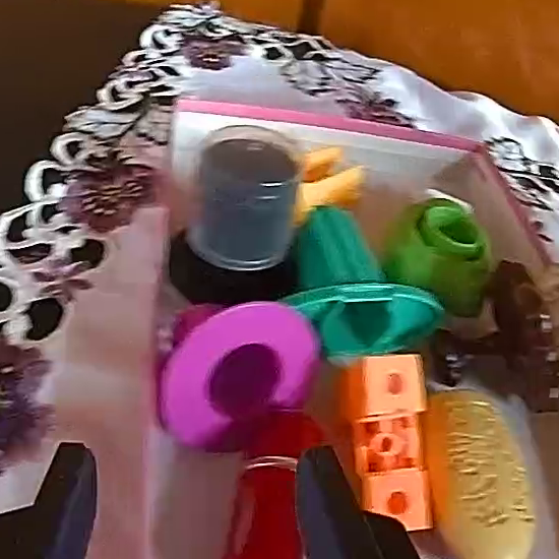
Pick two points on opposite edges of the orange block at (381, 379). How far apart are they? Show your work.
True size ≈ 2.1 cm
Edge pixels: (379, 355), (386, 417)
Apparent size = √((386 − 379)² + (417 − 355)²) = 62 px
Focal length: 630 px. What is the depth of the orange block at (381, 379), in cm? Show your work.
Depth = focal length × true size ÷ apparent size = 630 × 2.1 ÷ 62 = 21.3 cm
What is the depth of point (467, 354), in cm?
23.9
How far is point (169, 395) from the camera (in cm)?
20.0
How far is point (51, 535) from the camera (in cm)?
8.8
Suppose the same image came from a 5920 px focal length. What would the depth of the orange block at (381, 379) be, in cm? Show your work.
Depth = focal length × true size ÷ apparent size = 5920 × 2.1 ÷ 62 = 200.5 cm
